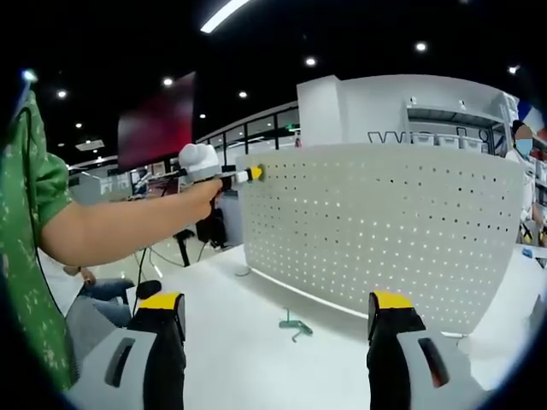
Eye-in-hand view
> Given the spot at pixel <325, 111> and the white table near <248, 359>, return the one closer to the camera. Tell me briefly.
The white table near <248, 359>, by the look of it.
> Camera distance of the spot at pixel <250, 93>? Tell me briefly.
The camera is 138.4 inches from the spot at pixel <250, 93>.
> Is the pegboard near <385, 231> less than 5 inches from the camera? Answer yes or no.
no
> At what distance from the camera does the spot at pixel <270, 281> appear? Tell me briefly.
It's about 20.4 inches away.
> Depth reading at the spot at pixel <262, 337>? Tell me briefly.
Its depth is about 12.2 inches.
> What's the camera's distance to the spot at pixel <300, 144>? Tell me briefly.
105.7 inches, roughly.
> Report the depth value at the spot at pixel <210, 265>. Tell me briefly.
Roughly 24.4 inches.
